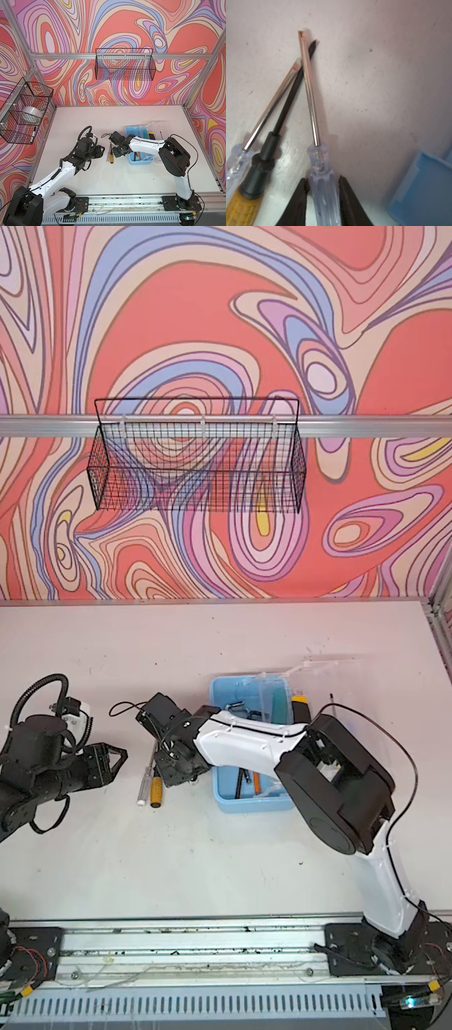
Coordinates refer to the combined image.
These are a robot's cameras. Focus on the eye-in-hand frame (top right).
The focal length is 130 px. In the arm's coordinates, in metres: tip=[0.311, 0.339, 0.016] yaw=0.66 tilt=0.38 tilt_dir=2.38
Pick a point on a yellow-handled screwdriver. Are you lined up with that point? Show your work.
Yellow-handled screwdriver: pixel (241, 207)
Spot straight below the gripper: (319, 184)
Offset right in the image ≈ -0.050 m
Offset up in the image ≈ -0.007 m
Image right, in the arm's axes = (cos(yaw), sin(yaw)) = (cos(0.66), sin(0.66)) = (0.790, 0.613)
Image up, in the arm's axes = (-sin(yaw), cos(yaw)) = (-0.613, 0.790)
Move = offset right * image right + offset up * image up = -0.050 * (0.790, 0.613) + (-0.007) * (-0.613, 0.790) = (-0.035, -0.036) m
Goal = tip + move = (0.311, 0.339) + (-0.035, -0.036) = (0.276, 0.303) m
Length of the move = sqrt((-0.035)^2 + (-0.036)^2) = 0.050 m
Lined up (within 0.02 m)? 0.050 >= 0.02, so no
